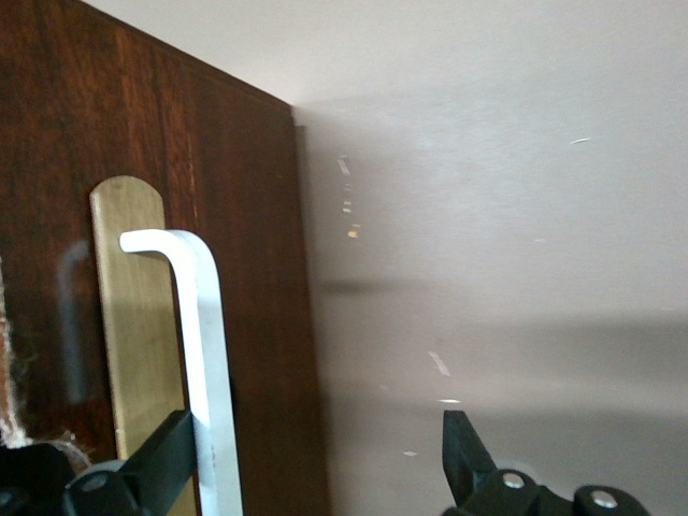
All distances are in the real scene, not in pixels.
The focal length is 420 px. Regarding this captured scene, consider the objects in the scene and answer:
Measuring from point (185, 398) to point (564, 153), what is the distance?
0.713ft

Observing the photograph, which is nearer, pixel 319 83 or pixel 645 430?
pixel 645 430

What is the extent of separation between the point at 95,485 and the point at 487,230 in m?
0.21

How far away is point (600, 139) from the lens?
0.694 feet

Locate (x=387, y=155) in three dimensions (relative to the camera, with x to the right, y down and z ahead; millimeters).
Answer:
(26, -68, 266)

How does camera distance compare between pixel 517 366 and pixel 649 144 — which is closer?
pixel 649 144

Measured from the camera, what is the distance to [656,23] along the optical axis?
198 mm

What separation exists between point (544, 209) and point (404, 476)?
0.631ft

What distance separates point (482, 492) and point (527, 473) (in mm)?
171

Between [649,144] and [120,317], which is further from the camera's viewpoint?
[649,144]

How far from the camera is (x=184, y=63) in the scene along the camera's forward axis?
0.19 metres

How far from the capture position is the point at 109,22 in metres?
0.15

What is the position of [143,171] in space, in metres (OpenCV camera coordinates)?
(-0.079, -0.035, 0.160)

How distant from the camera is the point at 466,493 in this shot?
4.63 inches

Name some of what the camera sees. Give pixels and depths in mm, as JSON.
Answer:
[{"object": "handle", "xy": [205, 356], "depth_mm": 139}, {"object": "brass plate", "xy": [134, 324], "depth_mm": 145}]

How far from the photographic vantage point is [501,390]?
0.801 ft

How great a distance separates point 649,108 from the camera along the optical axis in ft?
0.66

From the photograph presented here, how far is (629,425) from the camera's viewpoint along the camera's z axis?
0.21 metres
